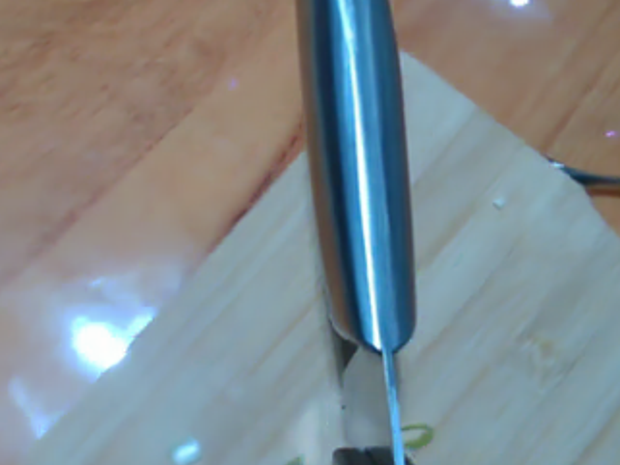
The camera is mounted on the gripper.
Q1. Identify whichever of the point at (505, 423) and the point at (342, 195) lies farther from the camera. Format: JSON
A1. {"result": "point at (505, 423)"}

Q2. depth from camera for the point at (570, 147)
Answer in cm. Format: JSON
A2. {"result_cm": 32.9}

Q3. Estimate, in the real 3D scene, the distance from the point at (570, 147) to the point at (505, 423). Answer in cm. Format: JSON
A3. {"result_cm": 10.6}

